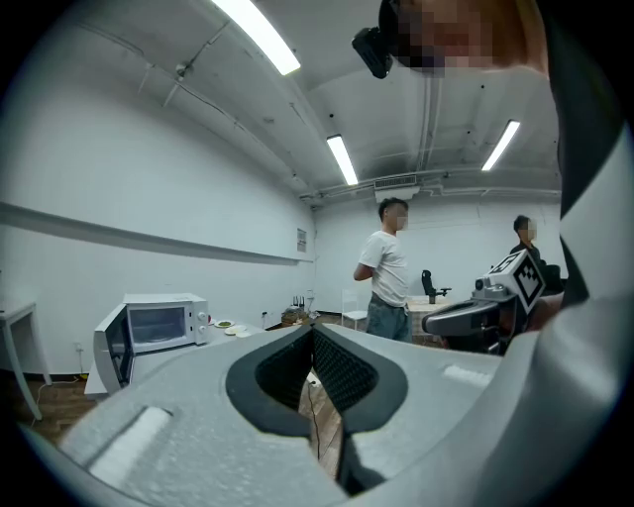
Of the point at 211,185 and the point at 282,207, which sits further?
the point at 282,207

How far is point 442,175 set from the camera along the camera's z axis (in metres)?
2.393

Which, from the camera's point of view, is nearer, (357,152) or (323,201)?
(357,152)

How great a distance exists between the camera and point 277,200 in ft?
9.344

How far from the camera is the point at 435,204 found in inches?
115.20

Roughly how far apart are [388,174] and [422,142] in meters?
1.184

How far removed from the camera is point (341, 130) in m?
2.011

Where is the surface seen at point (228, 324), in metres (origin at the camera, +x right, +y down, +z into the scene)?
(-0.665, 0.553, 0.999)

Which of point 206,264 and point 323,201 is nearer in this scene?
point 206,264

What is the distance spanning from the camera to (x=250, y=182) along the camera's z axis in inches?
87.38

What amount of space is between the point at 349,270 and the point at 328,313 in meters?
1.270

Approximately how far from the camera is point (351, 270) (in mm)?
3659

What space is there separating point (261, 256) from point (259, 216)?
0.712 metres

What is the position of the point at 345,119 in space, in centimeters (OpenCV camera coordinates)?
(46.3, -202.8, 180.3)

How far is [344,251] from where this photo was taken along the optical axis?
3.786m

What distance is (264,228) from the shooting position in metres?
2.488

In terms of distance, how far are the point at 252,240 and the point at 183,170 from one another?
134.1 cm
